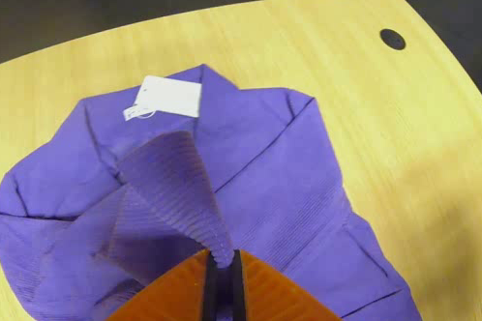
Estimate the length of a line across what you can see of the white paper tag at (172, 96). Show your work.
Physical size ≈ 9.1 cm
Edges: (136, 98), (200, 95)
Apparent size = √((200 − 136)² + (98 − 95)²) = 64 px
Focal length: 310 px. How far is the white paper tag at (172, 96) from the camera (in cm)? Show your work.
Depth = focal length × physical size ÷ apparent size = 310 × 9.1 ÷ 64 = 44.1 cm
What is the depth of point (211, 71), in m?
0.438
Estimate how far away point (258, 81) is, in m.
0.444
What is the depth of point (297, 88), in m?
0.441
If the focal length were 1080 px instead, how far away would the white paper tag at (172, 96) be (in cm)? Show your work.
Depth = focal length × physical size ÷ apparent size = 1080 × 9.1 ÷ 64 = 153.6 cm
